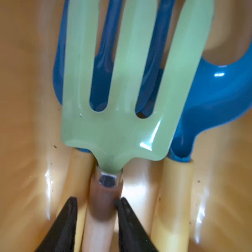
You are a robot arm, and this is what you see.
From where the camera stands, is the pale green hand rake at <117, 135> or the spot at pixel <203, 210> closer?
The pale green hand rake at <117, 135>
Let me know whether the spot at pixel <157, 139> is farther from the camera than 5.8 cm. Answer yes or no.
Yes
